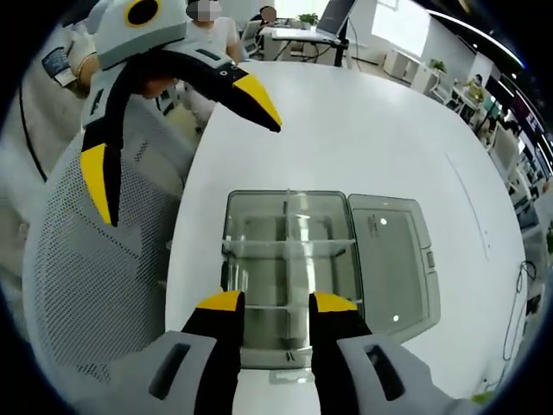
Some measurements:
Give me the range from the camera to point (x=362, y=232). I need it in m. approx. 0.170 metres
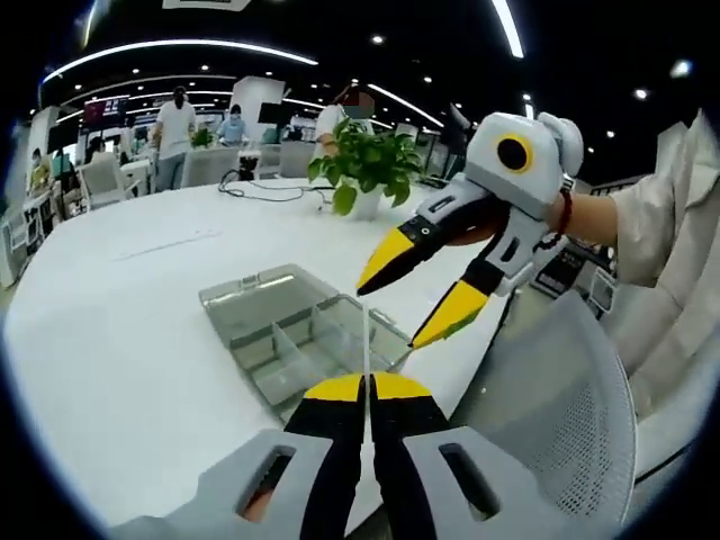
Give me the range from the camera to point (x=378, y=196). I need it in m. approx. 0.736 metres
